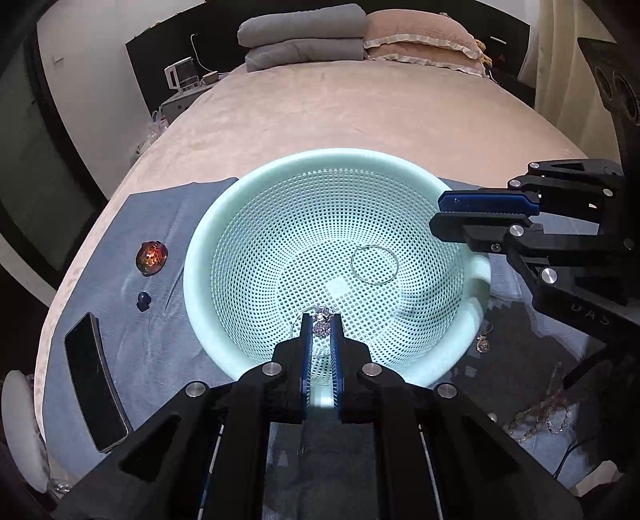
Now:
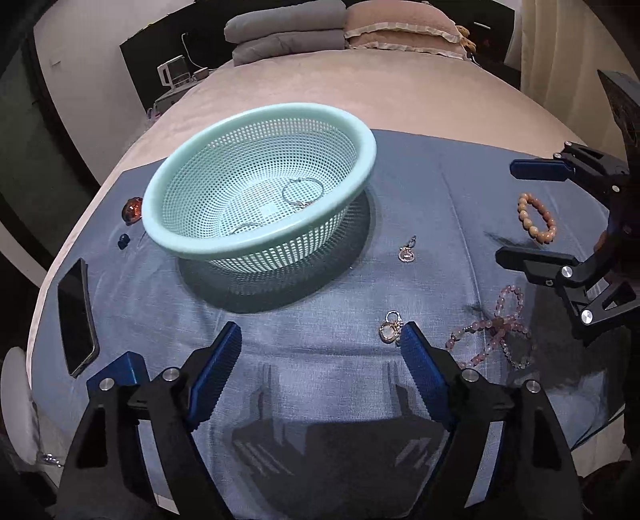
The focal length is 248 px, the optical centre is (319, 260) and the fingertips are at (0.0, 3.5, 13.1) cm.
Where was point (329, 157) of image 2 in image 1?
[398, 219]
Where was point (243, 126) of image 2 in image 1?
[296, 174]
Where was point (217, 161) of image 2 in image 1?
[266, 215]
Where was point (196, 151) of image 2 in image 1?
[242, 205]
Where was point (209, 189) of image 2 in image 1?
[257, 251]
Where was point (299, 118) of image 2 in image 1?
[362, 170]
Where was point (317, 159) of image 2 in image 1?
[382, 219]
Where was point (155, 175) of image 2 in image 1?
[196, 236]
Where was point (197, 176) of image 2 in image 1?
[244, 235]
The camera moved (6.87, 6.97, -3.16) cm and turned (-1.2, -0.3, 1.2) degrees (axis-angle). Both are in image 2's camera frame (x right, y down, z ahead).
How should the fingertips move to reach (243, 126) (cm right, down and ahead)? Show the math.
Match in image 1: (296, 174)
Lens distortion: too large to triangulate
Depth: about 24.5 cm
Right of the camera: about -8.7 cm
Down from the camera: about -15.4 cm
From the fingertips = (right, down, depth) - fingertips = (-8.7, -15.4, 24.5) - (0.0, 3.5, 13.1) = (-8.7, -18.9, 11.4) cm
Would the fingertips close on that exact spot? no
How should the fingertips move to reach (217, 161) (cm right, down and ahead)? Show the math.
Match in image 1: (266, 215)
Lens distortion: too large to triangulate
Depth: about 25.2 cm
Right of the camera: about -11.7 cm
Down from the camera: about -11.4 cm
From the fingertips = (right, down, depth) - fingertips = (-11.7, -11.4, 25.2) - (0.0, 3.5, 13.1) = (-11.7, -14.9, 12.1) cm
Would the fingertips close on that exact spot? no
